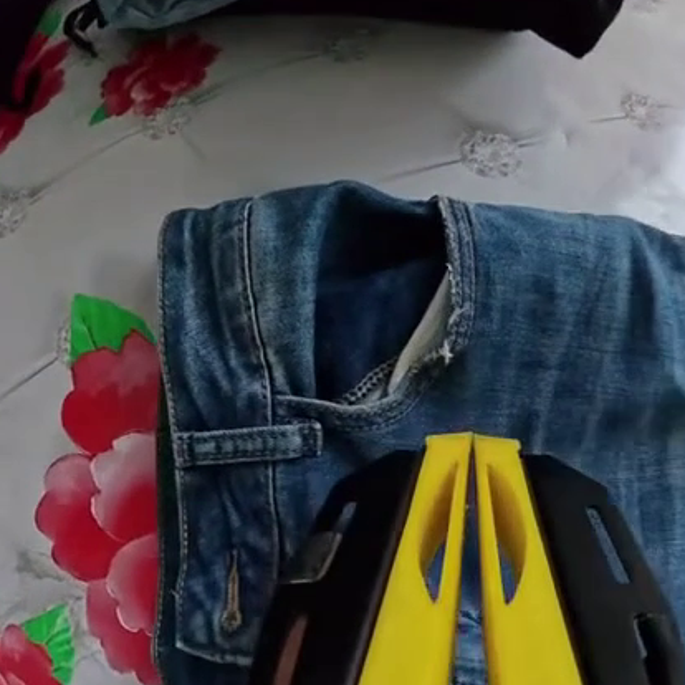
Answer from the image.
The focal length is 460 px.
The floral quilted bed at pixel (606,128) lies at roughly 24 cm from the camera.
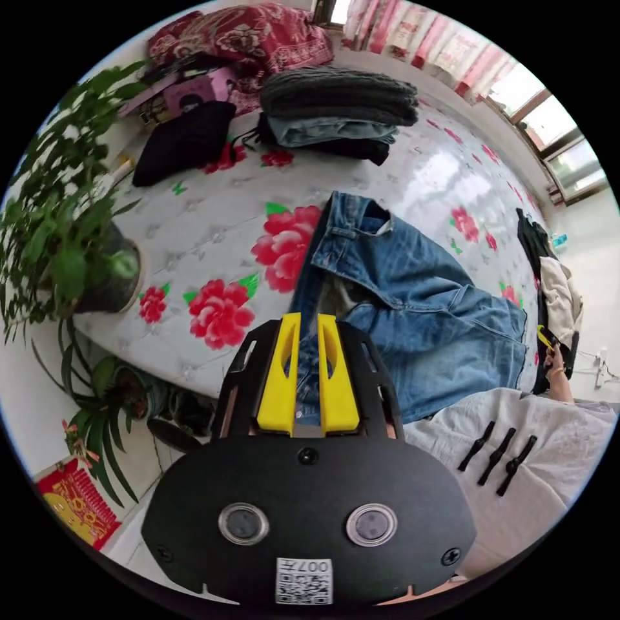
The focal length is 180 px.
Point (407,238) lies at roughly 33 cm from the camera.
